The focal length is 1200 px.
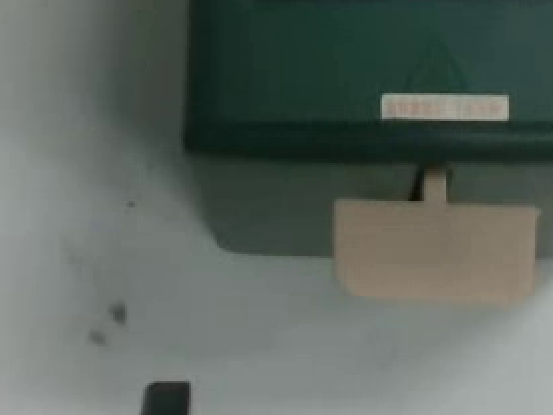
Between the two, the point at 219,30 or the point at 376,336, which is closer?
the point at 219,30

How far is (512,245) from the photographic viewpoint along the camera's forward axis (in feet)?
1.001

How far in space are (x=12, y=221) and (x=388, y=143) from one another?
0.206 meters

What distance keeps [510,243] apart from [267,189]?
0.069 m

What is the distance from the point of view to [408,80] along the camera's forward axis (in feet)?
0.977

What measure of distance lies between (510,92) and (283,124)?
0.056m

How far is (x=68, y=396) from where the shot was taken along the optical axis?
44.3 centimetres

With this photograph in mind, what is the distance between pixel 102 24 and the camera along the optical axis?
0.472 m

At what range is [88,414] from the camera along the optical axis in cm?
44.1

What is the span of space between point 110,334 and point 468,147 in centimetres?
19.6

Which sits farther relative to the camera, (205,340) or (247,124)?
(205,340)

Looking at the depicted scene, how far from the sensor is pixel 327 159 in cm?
30.0

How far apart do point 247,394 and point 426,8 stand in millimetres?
189

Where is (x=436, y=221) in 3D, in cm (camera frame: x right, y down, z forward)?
(4.1, 0.4, 30.7)

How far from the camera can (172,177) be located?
0.458 m

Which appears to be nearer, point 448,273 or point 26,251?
point 448,273

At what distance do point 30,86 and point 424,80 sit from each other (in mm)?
216

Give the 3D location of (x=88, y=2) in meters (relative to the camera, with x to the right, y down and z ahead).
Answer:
(-0.074, -0.081, 0.474)

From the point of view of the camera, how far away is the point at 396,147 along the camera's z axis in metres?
0.297

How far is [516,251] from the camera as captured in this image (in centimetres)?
30.5

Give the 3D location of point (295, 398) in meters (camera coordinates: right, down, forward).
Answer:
(0.007, 0.070, 0.440)
